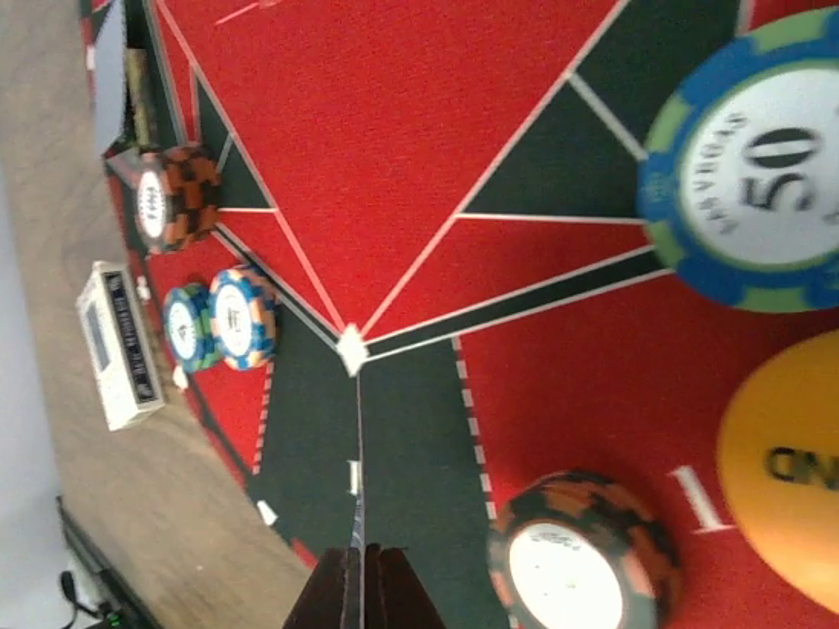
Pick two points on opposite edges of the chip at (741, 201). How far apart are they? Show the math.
Actual size ≈ 3.8 cm
Endpoints: (741, 37), (741, 308)
Apparent size = 308 - 37 = 271 px
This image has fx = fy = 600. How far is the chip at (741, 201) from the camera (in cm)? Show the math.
Depth = focal length × actual size / apparent size = 600 × 3.8 / 271 = 8.4 cm
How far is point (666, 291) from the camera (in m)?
0.111
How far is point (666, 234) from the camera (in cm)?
9.6
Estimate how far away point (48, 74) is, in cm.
41.6
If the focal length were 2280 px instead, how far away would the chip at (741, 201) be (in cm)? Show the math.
Depth = focal length × actual size / apparent size = 2280 × 3.8 / 271 = 32.0 cm
